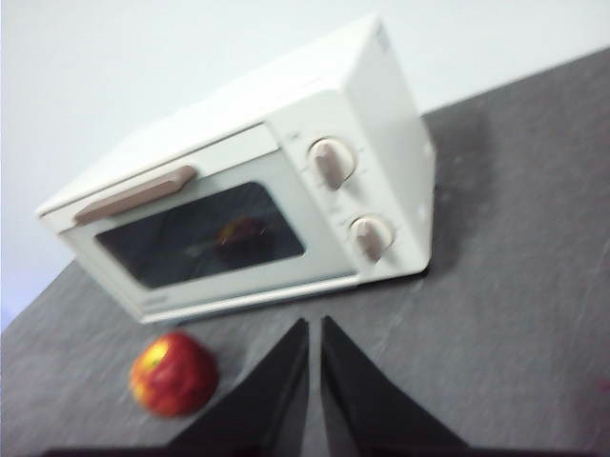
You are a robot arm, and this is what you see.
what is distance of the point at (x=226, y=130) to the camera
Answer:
Depth: 33.0 centimeters.
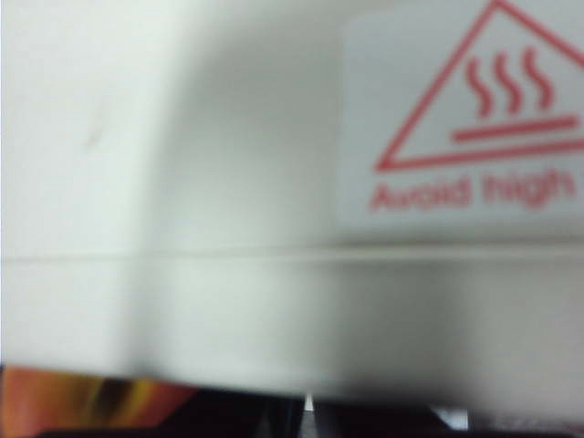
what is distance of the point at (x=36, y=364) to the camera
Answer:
Depth: 4.4 centimeters.
